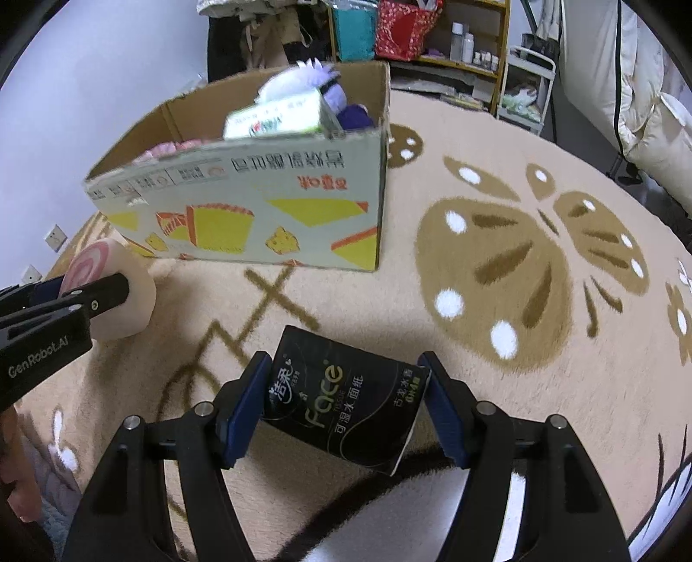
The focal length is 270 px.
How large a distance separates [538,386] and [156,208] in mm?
286

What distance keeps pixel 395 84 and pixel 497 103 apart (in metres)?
0.42

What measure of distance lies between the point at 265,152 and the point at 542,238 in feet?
0.78

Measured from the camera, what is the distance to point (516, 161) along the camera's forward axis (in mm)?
267

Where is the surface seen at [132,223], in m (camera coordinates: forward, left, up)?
(0.165, 0.176, 0.052)

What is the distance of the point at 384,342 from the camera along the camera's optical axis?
0.16m

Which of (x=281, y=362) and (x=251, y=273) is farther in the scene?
(x=251, y=273)

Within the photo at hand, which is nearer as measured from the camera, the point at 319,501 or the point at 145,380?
the point at 319,501

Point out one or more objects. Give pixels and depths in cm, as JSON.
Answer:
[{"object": "black tissue pack", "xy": [346, 397], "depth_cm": 9.5}, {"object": "box", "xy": [268, 207], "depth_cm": 14.3}]

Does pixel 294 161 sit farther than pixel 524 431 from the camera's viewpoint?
Yes

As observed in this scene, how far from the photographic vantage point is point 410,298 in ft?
0.58

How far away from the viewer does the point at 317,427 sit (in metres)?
0.09

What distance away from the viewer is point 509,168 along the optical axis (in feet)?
0.84

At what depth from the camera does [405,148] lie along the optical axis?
270 mm

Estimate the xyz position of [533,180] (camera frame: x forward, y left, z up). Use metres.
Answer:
(0.245, -0.228, 0.129)

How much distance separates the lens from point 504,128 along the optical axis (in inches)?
13.06

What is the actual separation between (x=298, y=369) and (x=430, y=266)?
0.419 feet

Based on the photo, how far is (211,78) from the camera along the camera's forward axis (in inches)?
29.47
